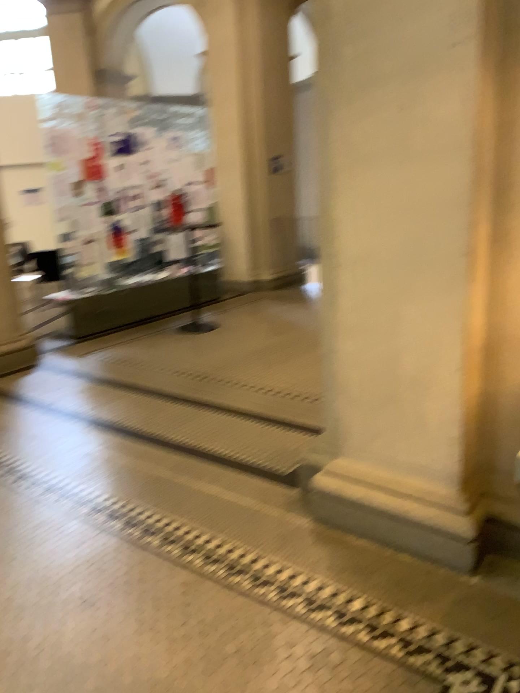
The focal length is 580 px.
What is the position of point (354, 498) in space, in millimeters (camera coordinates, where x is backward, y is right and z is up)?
(-2432, 393, -645)

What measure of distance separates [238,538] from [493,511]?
1063mm

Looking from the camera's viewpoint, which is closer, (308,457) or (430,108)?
(430,108)

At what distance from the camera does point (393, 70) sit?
199 centimetres

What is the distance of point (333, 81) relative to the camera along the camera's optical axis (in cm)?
213

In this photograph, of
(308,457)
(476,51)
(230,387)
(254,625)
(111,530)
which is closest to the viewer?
(476,51)

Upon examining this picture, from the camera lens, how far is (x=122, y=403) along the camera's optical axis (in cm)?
424

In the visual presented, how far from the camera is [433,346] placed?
7.07ft

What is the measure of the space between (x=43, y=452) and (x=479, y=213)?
2760 millimetres

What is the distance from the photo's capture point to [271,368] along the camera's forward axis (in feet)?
16.0

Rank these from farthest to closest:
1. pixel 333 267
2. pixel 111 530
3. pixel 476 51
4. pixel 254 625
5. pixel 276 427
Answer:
pixel 276 427 > pixel 111 530 > pixel 333 267 > pixel 254 625 > pixel 476 51

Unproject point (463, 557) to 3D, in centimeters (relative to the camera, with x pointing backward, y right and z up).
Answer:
(-221, 77, -82)

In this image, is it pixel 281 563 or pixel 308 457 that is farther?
pixel 308 457

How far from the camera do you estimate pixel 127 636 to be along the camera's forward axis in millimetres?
2012

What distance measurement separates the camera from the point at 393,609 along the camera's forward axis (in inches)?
81.6

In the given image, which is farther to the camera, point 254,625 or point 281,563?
point 281,563

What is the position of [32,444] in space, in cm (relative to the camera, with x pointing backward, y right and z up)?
(-361, -142, -62)

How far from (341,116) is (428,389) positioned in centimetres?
107

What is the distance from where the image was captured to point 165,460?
3.31m

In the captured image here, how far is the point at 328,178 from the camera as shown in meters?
2.25

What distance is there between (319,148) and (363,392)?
99 centimetres

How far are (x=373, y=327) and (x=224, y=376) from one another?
2.57m

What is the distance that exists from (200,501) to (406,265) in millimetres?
1527
